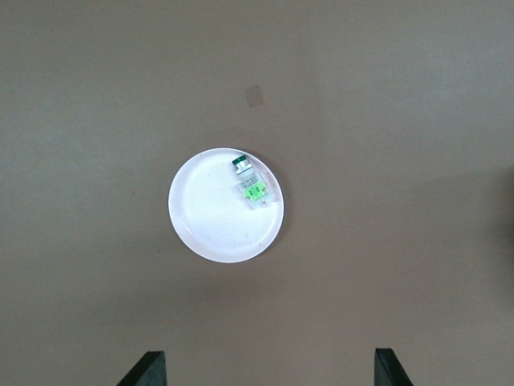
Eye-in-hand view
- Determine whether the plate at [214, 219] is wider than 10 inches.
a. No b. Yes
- a
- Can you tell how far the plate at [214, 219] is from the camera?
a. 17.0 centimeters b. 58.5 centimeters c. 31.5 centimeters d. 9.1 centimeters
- b
